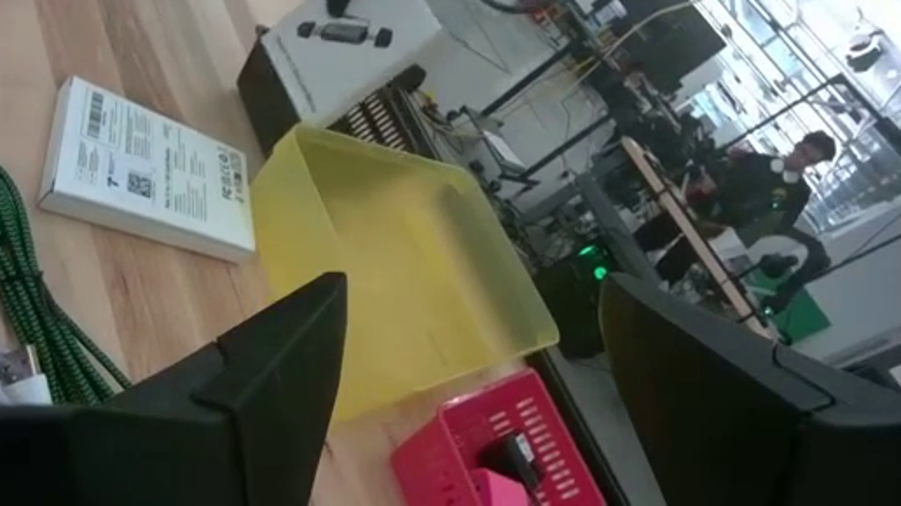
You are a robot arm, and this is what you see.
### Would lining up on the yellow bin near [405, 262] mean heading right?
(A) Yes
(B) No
B

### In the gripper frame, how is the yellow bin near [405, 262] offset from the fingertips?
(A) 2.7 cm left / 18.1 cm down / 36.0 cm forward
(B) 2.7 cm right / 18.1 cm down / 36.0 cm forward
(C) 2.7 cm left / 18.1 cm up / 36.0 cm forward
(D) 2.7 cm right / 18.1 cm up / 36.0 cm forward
A

